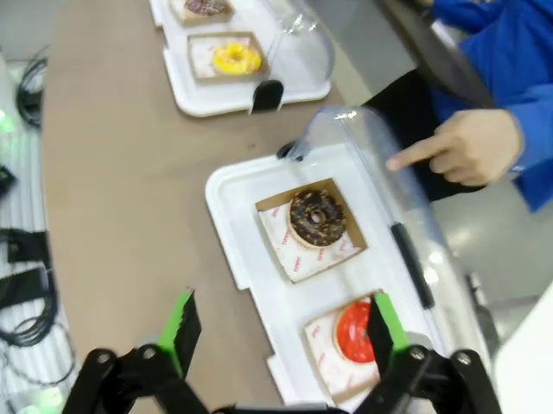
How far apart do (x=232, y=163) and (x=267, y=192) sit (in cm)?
7.6

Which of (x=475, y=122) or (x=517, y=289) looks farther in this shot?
(x=517, y=289)

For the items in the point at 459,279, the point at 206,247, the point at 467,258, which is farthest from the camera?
the point at 467,258

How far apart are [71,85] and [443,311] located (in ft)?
2.28

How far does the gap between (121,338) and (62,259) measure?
0.473ft

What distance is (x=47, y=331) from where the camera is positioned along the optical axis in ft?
1.45

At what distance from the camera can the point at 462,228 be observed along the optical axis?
179.7 cm

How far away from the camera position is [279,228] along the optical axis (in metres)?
0.48

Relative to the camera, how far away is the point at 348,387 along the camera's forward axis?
1.348 feet

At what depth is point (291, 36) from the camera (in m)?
0.45

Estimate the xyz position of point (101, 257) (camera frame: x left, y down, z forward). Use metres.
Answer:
(0.249, 0.062, 0.395)

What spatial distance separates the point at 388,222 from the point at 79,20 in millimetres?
784

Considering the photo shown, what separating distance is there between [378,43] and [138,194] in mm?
2484

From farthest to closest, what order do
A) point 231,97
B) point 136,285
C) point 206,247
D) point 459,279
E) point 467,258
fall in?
point 467,258 → point 231,97 → point 206,247 → point 136,285 → point 459,279

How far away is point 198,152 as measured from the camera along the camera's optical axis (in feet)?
1.61

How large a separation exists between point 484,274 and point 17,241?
7.553 feet

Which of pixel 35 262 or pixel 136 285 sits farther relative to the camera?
pixel 35 262

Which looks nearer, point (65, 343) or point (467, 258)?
point (65, 343)

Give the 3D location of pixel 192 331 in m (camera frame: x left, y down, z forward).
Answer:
(0.036, 0.050, 0.123)

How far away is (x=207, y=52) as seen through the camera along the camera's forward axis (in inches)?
22.29

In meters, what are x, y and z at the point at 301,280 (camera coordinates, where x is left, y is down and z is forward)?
(-0.037, 0.100, 0.456)

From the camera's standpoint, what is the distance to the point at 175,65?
1.683 feet

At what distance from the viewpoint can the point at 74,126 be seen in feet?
1.47
